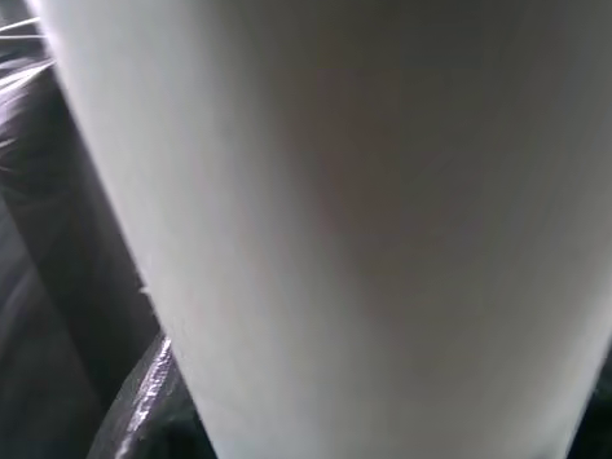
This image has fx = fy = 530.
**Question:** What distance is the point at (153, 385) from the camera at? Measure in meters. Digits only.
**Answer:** 0.063

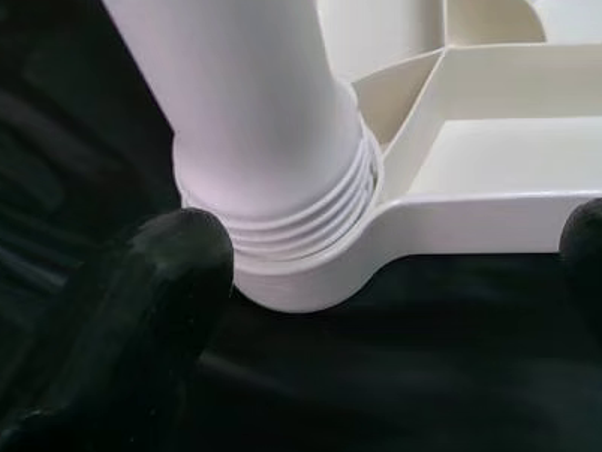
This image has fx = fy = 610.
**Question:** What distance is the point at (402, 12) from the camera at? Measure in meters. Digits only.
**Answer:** 0.192

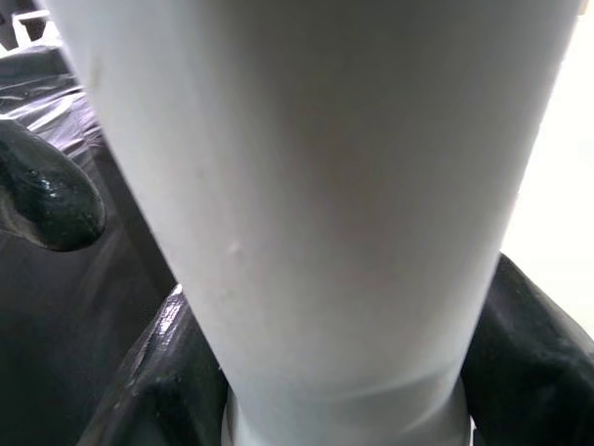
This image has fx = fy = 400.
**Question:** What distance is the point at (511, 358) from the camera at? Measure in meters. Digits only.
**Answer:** 0.057

